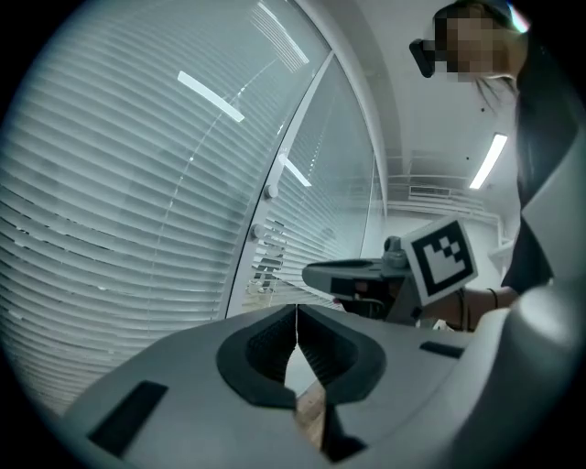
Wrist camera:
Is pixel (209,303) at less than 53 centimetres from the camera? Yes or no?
yes
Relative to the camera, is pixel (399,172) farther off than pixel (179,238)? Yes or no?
yes
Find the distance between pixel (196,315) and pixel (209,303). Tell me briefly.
Close to 3.8 centimetres.
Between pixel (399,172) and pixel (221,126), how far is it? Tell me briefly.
About 407.7 centimetres, straight-line.
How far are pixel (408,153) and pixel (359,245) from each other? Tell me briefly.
They're about 281.0 centimetres apart.
